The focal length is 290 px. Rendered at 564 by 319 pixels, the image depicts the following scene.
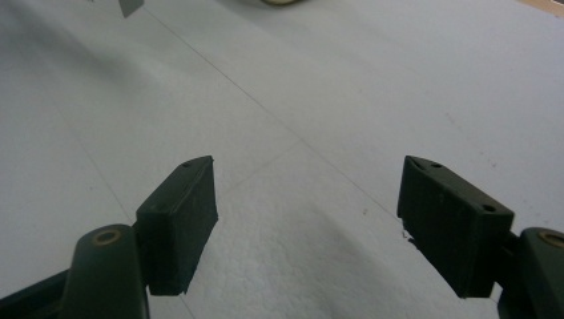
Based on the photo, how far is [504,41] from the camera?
9.52 inches

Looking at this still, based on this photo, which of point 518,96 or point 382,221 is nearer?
point 382,221

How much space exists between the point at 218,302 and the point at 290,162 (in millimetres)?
74

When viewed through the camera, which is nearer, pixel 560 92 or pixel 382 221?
pixel 382 221

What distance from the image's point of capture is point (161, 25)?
222 mm

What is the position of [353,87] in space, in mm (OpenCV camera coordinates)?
(48, -48, 193)

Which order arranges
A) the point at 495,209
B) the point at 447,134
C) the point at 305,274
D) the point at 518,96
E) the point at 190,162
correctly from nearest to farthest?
the point at 495,209
the point at 190,162
the point at 305,274
the point at 447,134
the point at 518,96

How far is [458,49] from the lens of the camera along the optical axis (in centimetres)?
22.9

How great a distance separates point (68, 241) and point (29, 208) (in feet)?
0.090

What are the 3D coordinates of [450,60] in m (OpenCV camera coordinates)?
(0.129, -0.076, 0.220)

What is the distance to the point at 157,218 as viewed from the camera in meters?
0.064

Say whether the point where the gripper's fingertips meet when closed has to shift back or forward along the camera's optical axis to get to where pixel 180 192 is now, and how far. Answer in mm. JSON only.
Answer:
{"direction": "back", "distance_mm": 39}

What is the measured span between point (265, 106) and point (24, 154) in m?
0.128

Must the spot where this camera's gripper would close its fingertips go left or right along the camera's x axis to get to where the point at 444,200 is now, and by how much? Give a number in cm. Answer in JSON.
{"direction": "right", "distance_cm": 3.4}

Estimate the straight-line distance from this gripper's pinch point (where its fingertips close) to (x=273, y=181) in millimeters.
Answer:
36

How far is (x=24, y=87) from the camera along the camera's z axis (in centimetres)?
17.3

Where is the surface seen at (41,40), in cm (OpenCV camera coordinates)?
(-16.8, -8.3, 20.1)

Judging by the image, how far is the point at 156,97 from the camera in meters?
0.175

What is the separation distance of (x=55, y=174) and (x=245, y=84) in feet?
0.374

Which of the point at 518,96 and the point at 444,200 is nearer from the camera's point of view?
the point at 444,200

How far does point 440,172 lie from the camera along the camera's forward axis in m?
0.084

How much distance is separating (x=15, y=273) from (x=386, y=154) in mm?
176

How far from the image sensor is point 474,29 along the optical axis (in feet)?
0.820

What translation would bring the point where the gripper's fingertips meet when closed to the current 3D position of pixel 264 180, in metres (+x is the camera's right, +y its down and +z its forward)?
(-0.018, 0.004, 0.034)

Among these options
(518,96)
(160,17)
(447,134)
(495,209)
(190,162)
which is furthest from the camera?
(160,17)

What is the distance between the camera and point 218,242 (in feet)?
0.412

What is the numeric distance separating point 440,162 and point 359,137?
46mm
